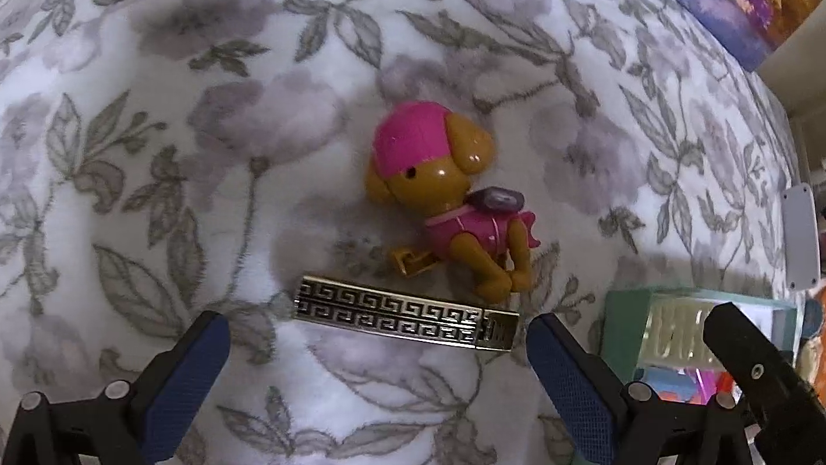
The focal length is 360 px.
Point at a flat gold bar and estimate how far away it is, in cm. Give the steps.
Location: (407, 319)
Opposite edges: (400, 338), (409, 293)
Apparent span = √((409 - 400)² + (338 - 293)²) = 46 px
True span ≈ 1.5 cm
Depth = focal length × true span / apparent span = 360 × 1.5 / 46 = 11.7 cm
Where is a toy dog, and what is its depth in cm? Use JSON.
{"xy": [445, 201], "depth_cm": 11.9}
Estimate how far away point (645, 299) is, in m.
0.116
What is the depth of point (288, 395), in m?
0.122
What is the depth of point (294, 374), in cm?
12.4
